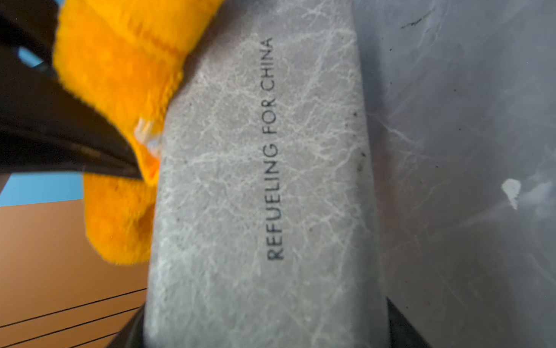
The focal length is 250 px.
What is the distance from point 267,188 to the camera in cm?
8.4

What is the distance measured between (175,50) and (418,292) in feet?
0.639

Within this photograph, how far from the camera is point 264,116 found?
8.7cm

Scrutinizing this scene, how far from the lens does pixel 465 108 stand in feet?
0.478

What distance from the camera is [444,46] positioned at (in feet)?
0.494

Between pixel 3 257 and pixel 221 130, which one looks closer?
pixel 221 130

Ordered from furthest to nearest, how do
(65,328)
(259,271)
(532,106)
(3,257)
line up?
(65,328)
(3,257)
(532,106)
(259,271)

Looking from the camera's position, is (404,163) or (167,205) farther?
(404,163)

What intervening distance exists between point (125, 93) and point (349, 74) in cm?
7.7

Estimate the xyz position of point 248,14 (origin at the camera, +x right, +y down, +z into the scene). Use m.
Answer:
(-0.012, -0.059, 0.094)

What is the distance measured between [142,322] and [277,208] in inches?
2.02

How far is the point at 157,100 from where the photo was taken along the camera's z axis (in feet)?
0.271

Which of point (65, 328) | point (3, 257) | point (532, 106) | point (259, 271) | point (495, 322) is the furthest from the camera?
point (65, 328)

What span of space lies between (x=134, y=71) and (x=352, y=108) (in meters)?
0.073

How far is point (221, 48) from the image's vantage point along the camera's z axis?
90 mm

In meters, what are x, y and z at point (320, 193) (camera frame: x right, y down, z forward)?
(0.014, 0.006, 0.085)

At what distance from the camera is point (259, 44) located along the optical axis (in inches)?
3.61

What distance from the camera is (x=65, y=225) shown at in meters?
0.504

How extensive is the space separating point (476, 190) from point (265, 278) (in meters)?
0.132

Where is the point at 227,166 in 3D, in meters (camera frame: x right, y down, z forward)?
(-0.017, -0.003, 0.084)

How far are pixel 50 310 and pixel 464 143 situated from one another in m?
0.700

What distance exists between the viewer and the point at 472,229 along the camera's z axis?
15.0cm

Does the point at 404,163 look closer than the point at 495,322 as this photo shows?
No
